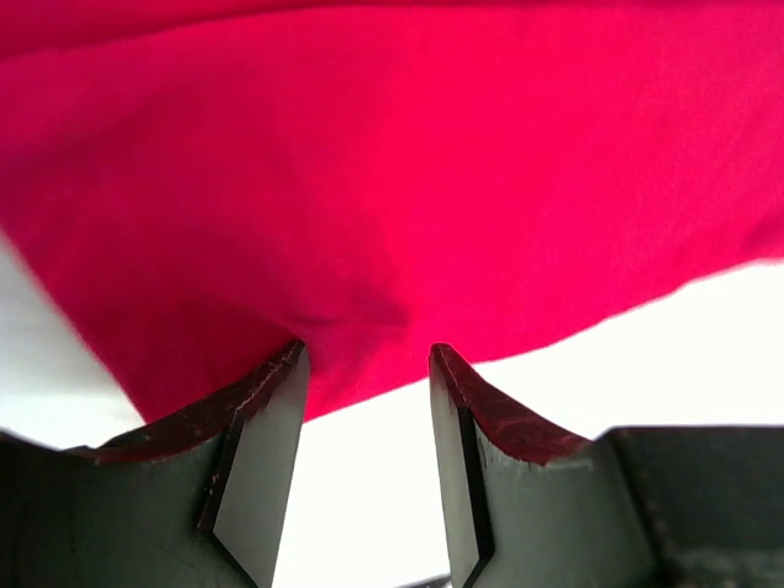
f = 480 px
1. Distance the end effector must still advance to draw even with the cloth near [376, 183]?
0.9 inches
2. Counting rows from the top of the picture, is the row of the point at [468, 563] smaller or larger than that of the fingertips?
larger
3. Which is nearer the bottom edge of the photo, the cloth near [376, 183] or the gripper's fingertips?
the gripper's fingertips
